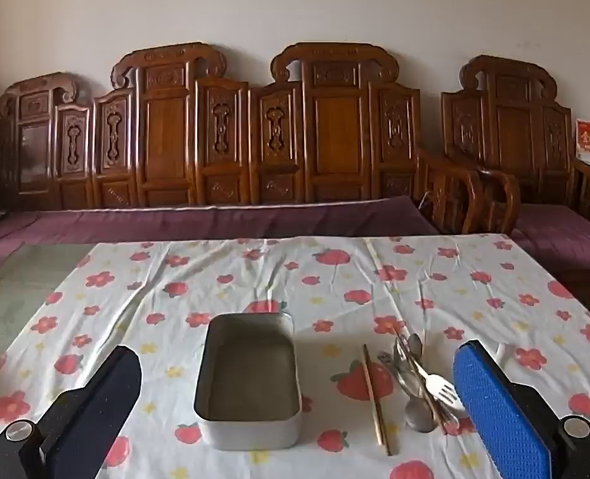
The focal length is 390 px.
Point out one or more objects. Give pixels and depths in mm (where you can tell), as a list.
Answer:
- empty grey metal tin [248,389]: 491 mm
- carved wooden sofa [235,161]: 1529 mm
- bare glass tabletop [1,307]

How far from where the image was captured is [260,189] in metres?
1.549

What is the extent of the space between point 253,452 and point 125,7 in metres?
1.746

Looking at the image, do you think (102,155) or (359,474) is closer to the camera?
(359,474)

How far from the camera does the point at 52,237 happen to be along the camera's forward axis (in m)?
1.255

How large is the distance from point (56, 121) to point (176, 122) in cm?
61.9

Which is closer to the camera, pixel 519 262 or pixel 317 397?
pixel 317 397

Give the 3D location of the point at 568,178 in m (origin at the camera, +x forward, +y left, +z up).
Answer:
(1.489, -1.280, 0.283)

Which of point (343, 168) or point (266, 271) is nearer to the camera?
point (266, 271)

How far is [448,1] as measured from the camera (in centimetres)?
136.5

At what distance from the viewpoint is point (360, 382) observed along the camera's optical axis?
50.0 cm

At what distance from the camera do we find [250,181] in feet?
5.049

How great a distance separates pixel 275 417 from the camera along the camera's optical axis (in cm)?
44.5

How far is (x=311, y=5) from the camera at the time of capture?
1396mm

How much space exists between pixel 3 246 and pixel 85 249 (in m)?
0.621

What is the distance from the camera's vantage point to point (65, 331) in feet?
1.943

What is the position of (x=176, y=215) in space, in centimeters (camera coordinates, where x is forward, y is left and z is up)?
(142.0, 44.6, 8.9)

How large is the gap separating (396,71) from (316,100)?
1.157 feet
